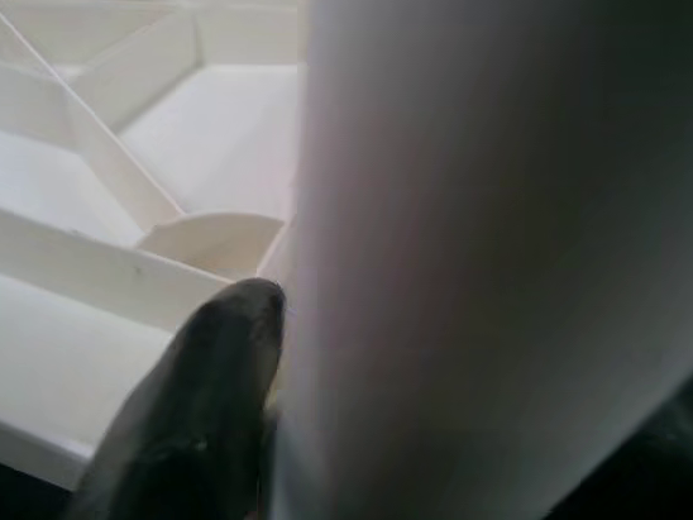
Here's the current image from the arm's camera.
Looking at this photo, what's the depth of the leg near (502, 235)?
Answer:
51 millimetres
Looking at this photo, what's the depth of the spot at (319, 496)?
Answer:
64 millimetres
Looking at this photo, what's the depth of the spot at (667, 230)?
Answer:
48 millimetres
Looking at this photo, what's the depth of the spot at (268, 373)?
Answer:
68 millimetres
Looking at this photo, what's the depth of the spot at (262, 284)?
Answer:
82 millimetres
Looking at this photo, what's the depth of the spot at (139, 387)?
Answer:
66 millimetres
